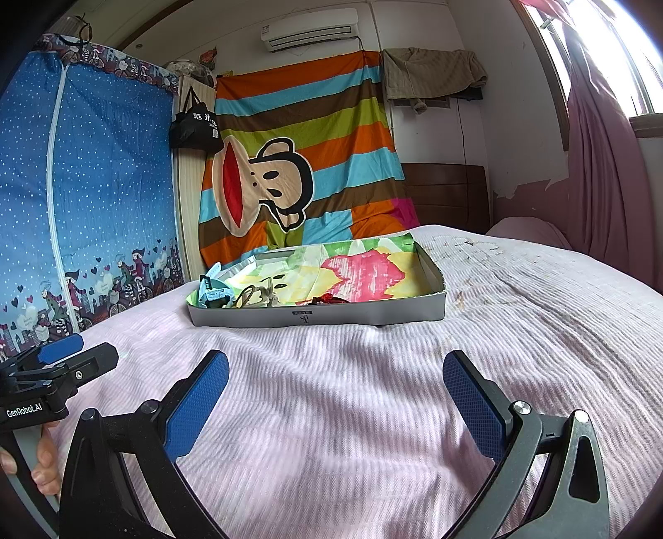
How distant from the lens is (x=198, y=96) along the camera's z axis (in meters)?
1.14

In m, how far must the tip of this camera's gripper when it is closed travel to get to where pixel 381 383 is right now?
0.08

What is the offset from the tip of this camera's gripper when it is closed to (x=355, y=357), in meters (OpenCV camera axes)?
(0.019, 0.032, 0.090)

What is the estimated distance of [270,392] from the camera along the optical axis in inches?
7.61

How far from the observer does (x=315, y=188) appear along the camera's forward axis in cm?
148.9

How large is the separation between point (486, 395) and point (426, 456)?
9.1 centimetres

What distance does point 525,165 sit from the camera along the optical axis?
982mm

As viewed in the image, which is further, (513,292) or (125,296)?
(125,296)

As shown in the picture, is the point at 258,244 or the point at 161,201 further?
the point at 258,244

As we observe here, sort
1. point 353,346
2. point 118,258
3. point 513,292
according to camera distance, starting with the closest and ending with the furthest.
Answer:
point 353,346 < point 513,292 < point 118,258

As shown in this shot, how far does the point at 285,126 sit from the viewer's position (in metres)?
1.48

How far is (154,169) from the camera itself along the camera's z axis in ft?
2.99

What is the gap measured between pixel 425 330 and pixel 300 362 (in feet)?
0.40

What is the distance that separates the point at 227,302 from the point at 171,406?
0.28 meters

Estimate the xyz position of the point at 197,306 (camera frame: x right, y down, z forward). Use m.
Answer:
(-0.194, 0.038, 0.324)

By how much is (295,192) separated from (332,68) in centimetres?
103.3

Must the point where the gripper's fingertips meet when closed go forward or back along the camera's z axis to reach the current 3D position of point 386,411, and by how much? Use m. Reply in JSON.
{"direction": "forward", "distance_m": 0.023}

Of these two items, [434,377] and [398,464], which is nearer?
[398,464]

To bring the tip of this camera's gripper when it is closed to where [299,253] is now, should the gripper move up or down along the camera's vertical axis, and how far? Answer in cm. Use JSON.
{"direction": "up", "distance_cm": 8.8}

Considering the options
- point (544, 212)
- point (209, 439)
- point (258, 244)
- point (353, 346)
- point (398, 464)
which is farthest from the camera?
point (258, 244)

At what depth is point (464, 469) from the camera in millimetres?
107

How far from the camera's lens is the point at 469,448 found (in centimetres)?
11.7

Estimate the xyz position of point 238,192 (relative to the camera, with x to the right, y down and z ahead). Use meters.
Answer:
(-0.564, -0.518, 1.375)

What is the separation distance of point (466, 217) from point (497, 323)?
61.71 inches

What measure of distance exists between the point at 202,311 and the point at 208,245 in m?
1.25

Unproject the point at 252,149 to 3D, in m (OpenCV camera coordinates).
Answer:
(-0.531, -0.853, 1.455)

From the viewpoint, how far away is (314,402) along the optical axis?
6.87 inches
